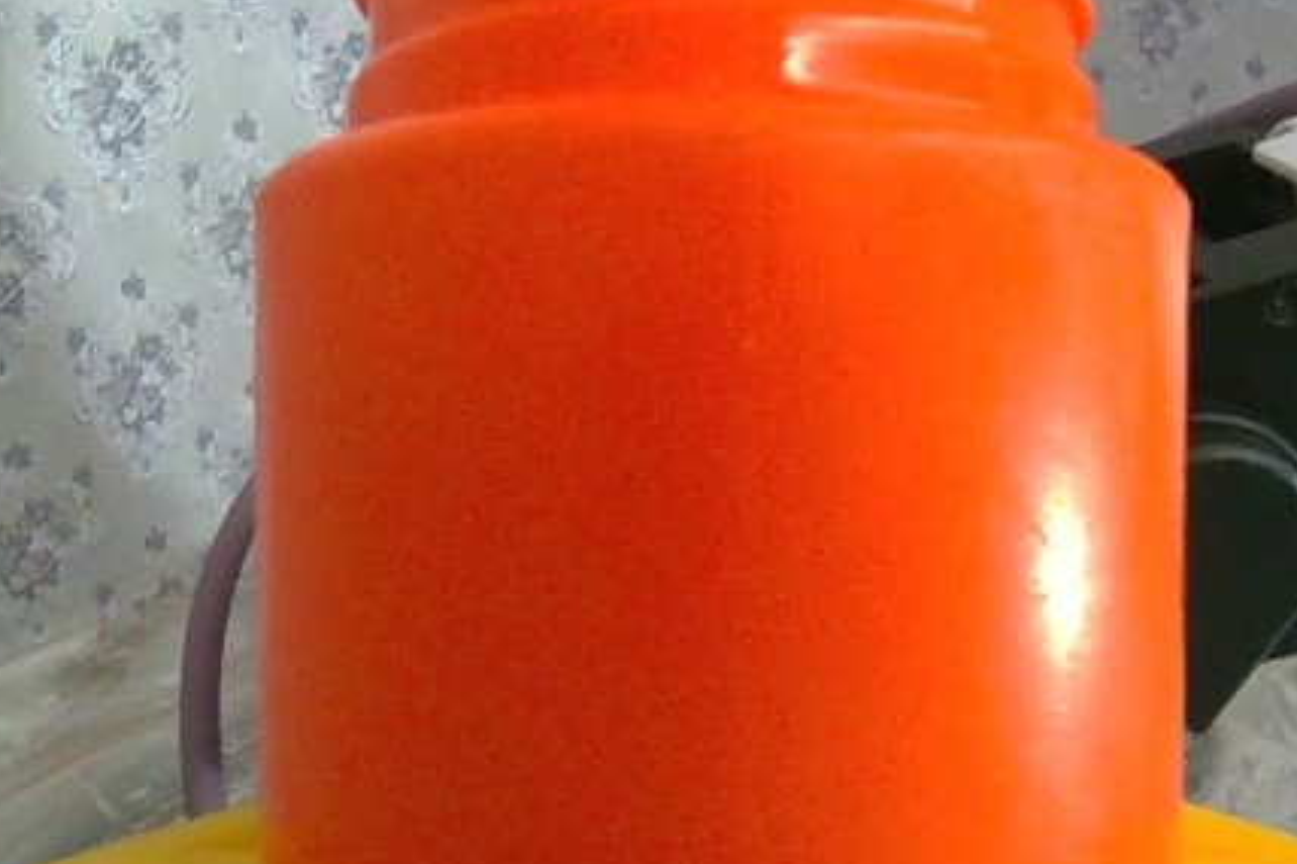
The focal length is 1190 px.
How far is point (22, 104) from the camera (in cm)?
46.6
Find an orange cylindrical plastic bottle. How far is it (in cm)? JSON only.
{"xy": [722, 310], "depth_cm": 4.7}
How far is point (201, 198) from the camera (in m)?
0.541
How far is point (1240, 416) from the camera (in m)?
0.147
